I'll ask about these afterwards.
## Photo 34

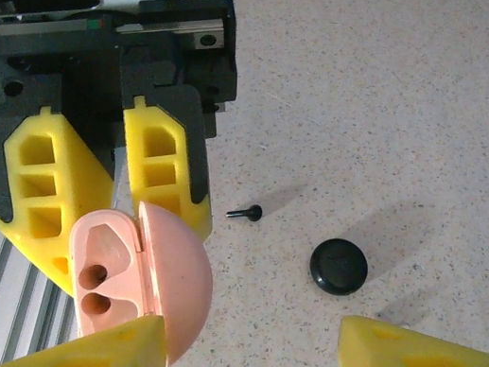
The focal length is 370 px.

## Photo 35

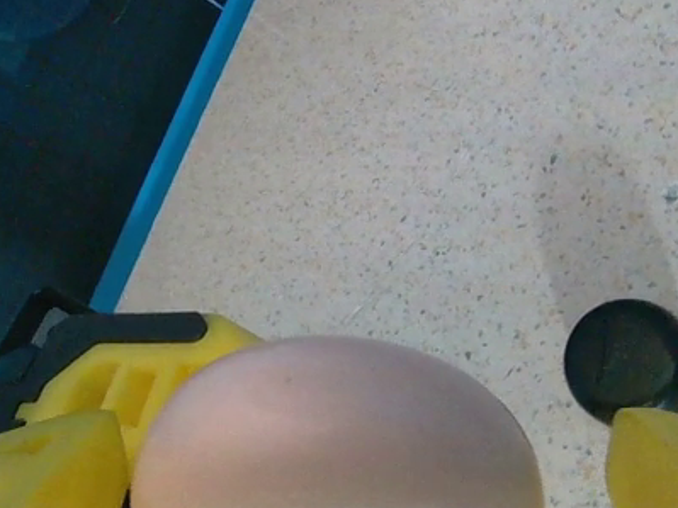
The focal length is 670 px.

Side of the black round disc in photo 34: right.
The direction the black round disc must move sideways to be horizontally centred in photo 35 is left.
